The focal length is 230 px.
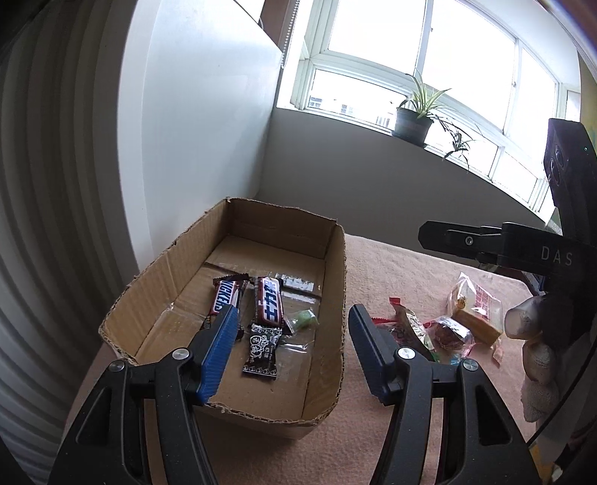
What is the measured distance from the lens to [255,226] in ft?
1.083

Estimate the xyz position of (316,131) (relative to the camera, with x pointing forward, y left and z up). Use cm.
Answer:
(71.6, -6.1, 37.5)

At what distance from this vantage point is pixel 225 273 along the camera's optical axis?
0.881 feet

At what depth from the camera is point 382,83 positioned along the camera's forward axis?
1.163m

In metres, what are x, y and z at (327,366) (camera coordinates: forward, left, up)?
(0.154, -0.022, -0.092)

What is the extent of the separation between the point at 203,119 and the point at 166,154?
103mm

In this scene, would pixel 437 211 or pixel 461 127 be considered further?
pixel 461 127

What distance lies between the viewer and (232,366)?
0.171 m

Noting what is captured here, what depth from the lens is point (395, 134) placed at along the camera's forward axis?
0.733 m

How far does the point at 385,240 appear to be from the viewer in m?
0.896

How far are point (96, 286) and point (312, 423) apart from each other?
1.165 ft

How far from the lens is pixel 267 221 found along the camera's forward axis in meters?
0.325

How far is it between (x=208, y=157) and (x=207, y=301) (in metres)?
0.250

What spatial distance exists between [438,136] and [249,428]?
180.2 centimetres

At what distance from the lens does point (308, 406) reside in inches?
5.80

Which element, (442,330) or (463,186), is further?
(463,186)

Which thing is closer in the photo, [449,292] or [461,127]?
[449,292]
